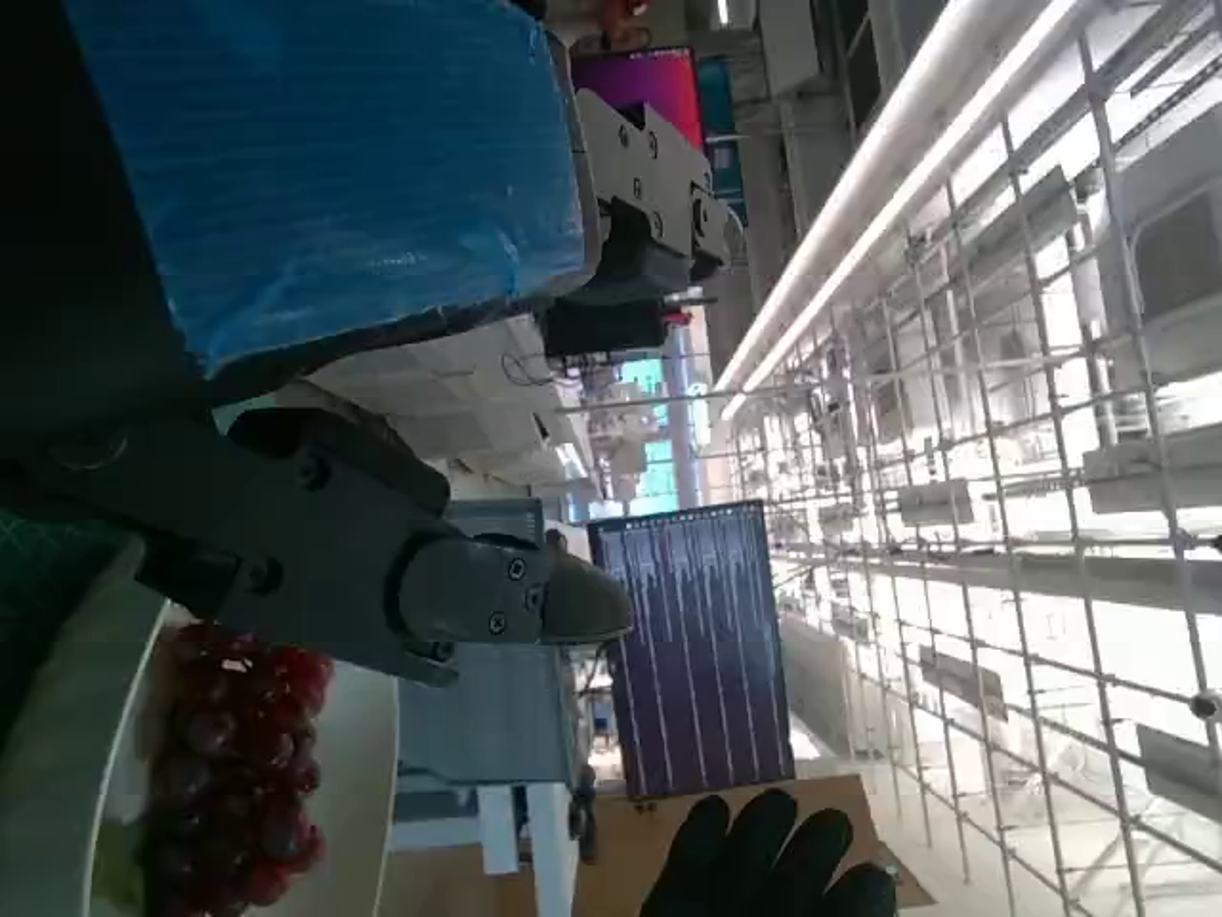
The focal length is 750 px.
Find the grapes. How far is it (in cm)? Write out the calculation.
Location: (231, 767)
Edges: (152, 768), (318, 777)
Size in the image = sqrt((318 - 152)**2 + (777 - 768)**2) = 166 px
Physical size ~ 6.2 cm
Distance from the camera = focal length * physical size / size in the image = 750 * 6.2 / 166 = 28.0 cm
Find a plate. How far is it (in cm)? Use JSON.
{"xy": [58, 767], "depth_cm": 20.3}
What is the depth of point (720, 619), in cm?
145.8
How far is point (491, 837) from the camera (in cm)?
114.5
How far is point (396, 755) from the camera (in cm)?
43.7
